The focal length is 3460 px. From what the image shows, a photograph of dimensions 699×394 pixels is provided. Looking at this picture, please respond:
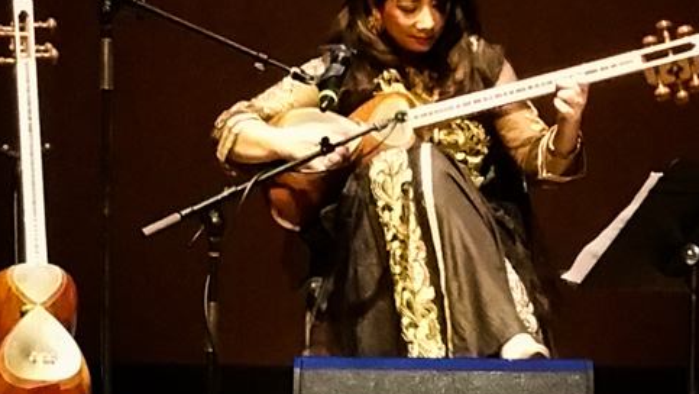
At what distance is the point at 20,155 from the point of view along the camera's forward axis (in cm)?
748

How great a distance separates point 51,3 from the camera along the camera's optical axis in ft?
38.4

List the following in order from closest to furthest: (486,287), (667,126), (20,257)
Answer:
(486,287) < (20,257) < (667,126)

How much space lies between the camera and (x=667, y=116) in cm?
1179

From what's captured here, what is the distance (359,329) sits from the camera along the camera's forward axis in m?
6.75

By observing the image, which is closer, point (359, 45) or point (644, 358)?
point (359, 45)

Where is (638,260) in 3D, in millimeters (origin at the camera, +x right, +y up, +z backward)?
(577, -125, -6883)

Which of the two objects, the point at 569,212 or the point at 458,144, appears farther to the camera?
the point at 569,212

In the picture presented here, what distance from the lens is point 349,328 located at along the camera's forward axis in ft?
22.4

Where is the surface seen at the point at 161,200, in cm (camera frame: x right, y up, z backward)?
(-64, -1, -1180)

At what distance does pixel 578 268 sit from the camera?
6803 mm

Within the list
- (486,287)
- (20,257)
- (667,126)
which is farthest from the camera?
(667,126)

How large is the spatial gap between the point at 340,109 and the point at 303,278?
0.37 metres

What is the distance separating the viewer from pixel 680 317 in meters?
11.9

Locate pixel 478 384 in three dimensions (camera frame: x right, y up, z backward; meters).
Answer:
(0.21, -0.30, -5.56)

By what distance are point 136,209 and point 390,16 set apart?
185 inches

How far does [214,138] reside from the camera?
23.8 ft

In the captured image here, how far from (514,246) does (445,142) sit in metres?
0.31

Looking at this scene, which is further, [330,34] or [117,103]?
[117,103]

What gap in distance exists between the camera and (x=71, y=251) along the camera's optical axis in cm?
1186

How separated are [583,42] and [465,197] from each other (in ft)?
16.9

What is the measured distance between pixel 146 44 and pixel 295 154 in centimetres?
503

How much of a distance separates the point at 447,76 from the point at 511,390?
1.80m
